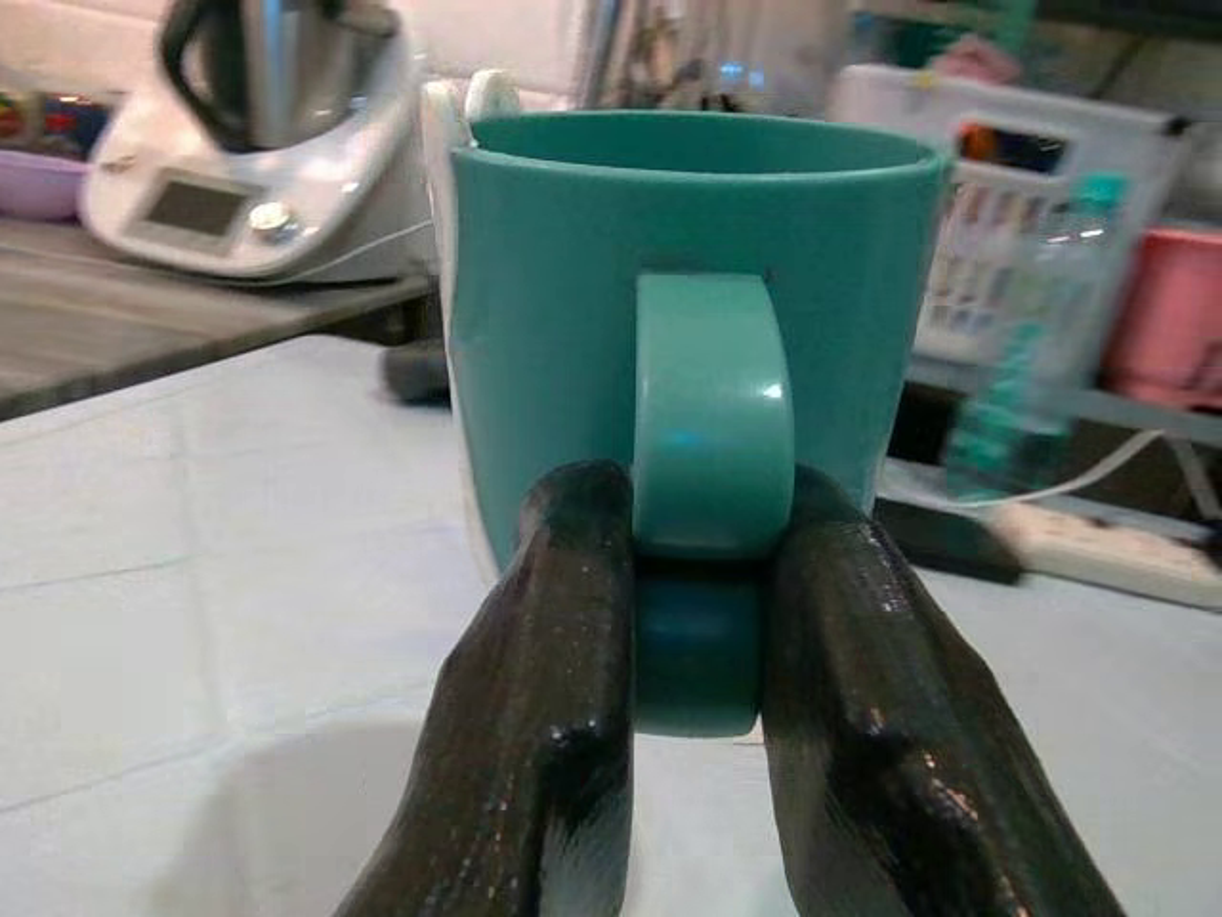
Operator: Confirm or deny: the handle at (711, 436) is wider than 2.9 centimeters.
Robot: no
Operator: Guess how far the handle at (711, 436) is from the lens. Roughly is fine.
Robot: The camera is separated from the handle at (711, 436) by 7 centimeters.
